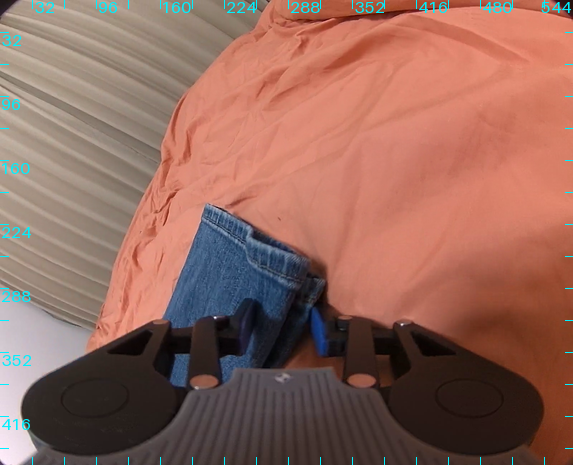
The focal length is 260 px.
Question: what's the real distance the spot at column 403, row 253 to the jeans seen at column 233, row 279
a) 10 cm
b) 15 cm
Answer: a) 10 cm

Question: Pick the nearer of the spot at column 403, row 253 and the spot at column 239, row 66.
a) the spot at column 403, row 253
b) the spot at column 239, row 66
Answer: a) the spot at column 403, row 253

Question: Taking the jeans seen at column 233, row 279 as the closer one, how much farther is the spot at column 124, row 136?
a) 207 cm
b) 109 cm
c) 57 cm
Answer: b) 109 cm

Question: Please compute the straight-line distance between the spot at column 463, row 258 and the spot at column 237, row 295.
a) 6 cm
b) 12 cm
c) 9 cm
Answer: b) 12 cm

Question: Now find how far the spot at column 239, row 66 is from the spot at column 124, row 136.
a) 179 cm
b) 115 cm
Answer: b) 115 cm

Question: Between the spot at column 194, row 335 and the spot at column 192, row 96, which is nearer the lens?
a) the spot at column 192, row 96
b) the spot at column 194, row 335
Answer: b) the spot at column 194, row 335

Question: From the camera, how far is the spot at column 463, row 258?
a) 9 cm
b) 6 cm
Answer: a) 9 cm

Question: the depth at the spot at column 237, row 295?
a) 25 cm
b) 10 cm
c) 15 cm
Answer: c) 15 cm

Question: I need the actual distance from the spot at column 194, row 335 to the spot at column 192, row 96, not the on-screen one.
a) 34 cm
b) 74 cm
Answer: b) 74 cm

